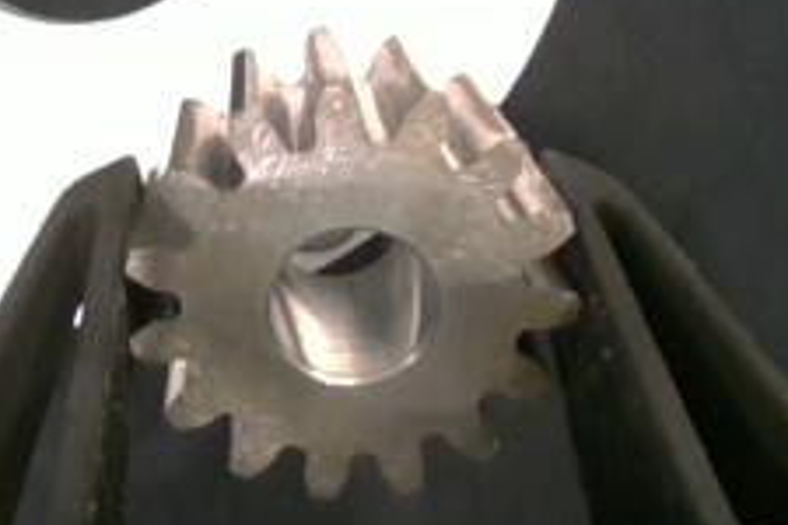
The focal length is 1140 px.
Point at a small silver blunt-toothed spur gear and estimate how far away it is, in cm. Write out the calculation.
Pixel: (358, 222)
Edge pixels: (144, 203), (538, 328)
Span in pixels = √((538 - 144)² + (328 - 203)²) = 413 px
Physical span ≈ 3.7 cm
Distance from the camera = focal length × physical span / span in pixels = 1140 × 3.7 / 413 = 10.2 cm
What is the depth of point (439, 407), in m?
0.105
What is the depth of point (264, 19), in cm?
15.3
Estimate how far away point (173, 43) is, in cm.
15.4
